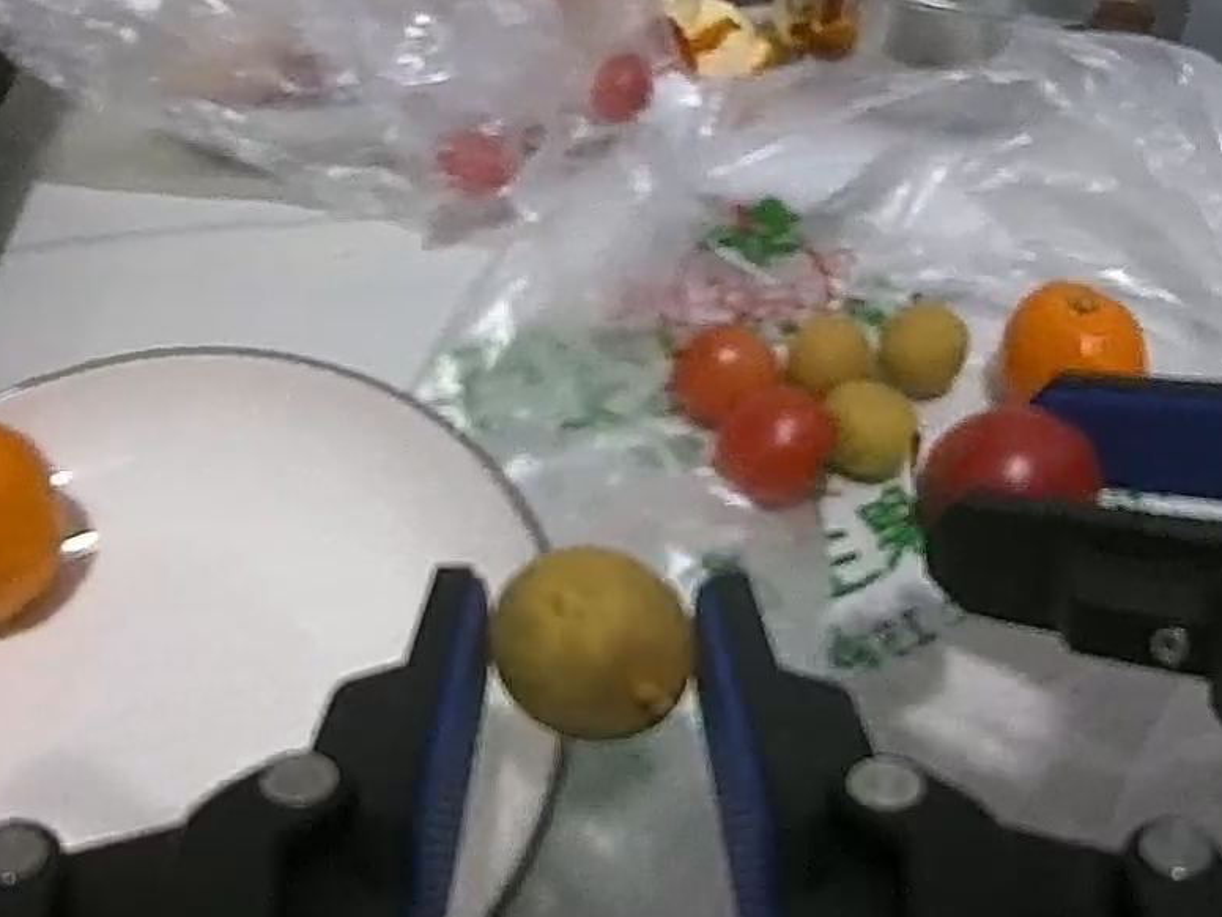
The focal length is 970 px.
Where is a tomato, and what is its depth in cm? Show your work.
Pixel: (777, 441)
Opposite edges: (746, 493), (808, 394)
Size in pixels = sqrt((808 - 746)**2 + (493 - 394)**2) = 117 px
Real size ~ 2.8 cm
Depth = focal length * real size / size in pixels = 970 * 2.8 / 117 = 23.2 cm
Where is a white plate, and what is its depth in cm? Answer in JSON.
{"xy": [270, 506], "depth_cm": 21.4}
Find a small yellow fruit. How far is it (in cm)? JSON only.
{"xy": [925, 342], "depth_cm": 25.7}
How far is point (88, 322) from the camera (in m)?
0.290
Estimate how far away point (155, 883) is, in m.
0.068
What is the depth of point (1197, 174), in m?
0.273
